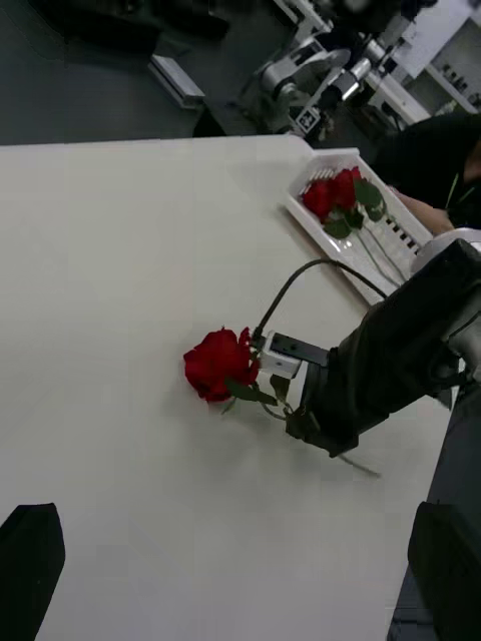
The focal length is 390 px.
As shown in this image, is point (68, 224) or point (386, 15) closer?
point (68, 224)

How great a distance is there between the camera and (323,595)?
15.48 inches

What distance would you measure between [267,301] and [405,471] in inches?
12.54

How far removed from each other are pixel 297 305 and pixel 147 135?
1897 mm

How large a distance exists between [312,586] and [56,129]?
2.02 m

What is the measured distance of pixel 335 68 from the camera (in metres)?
2.04

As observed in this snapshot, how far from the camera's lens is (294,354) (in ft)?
1.30

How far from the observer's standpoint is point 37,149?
520mm

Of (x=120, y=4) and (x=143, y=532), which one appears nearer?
(x=143, y=532)

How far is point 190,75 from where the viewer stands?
2.87m

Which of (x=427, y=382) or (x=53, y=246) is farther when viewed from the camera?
(x=53, y=246)

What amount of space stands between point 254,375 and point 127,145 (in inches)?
17.62

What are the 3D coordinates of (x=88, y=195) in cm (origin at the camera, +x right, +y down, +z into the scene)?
(-20.1, -16.8, 52.6)

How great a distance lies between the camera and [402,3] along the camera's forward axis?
1.79 meters

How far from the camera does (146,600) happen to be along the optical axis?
0.31 m

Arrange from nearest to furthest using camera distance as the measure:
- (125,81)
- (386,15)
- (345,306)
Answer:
(345,306) < (386,15) < (125,81)

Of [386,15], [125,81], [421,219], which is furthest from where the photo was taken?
[125,81]

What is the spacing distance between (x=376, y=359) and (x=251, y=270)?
12.80 inches

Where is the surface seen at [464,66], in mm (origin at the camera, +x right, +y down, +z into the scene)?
(2790, -3146, 4797)

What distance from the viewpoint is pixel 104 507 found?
332 mm

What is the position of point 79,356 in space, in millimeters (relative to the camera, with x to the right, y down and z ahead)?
(-160, 36, 395)

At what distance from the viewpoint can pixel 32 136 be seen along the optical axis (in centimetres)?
168.3

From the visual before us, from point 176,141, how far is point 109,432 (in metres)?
0.56
